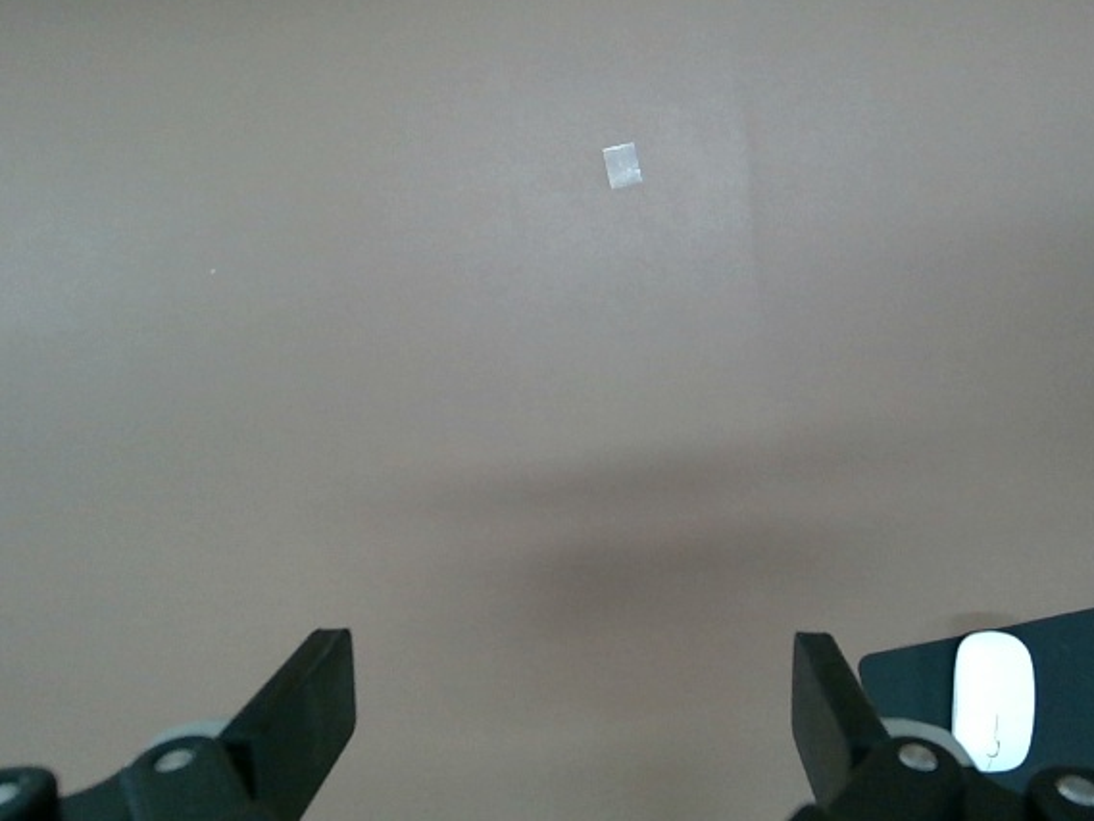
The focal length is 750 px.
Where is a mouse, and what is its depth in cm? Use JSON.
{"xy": [994, 698], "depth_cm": 54.9}
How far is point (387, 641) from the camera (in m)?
0.597
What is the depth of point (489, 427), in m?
0.573
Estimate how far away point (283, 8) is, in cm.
54.2
